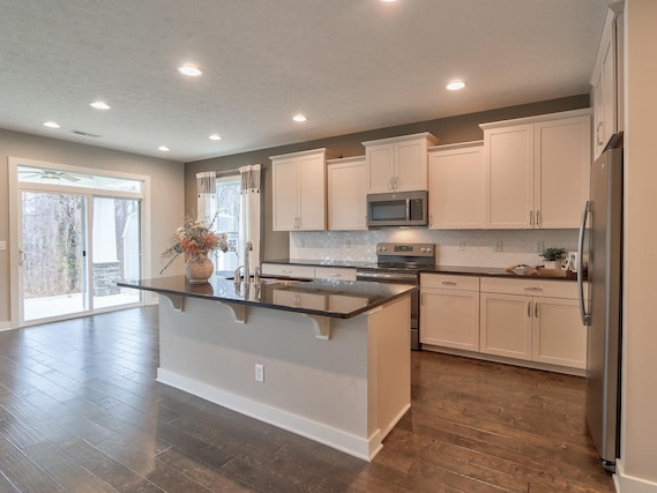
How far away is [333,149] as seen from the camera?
17.0ft

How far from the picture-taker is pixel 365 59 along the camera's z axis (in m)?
2.86

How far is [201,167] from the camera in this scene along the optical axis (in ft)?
22.4

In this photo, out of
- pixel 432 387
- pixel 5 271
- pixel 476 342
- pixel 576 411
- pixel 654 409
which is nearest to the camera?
pixel 654 409

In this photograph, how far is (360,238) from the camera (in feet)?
16.5

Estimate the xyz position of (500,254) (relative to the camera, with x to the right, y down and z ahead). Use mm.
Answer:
(1970, 92, 4030)

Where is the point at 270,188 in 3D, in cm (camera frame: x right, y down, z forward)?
(-93, -94, 586)

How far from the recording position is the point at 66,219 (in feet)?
18.3

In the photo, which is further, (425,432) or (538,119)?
(538,119)

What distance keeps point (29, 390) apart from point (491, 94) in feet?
16.4

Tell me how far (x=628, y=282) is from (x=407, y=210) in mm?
2636

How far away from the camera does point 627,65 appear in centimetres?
169

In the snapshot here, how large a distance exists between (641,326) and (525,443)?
40.4 inches

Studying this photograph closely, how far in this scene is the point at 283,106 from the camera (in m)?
3.95

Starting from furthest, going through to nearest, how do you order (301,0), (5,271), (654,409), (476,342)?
(5,271) > (476,342) > (301,0) > (654,409)

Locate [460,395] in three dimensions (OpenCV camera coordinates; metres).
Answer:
(1.07, 1.21, 2.88)

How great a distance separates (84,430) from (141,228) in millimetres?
4707

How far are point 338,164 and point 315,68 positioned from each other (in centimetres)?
190

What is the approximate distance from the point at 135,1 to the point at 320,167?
297 centimetres

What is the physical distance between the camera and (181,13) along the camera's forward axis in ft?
7.55

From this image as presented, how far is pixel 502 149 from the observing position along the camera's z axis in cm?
369

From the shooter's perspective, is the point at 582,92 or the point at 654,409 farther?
the point at 582,92
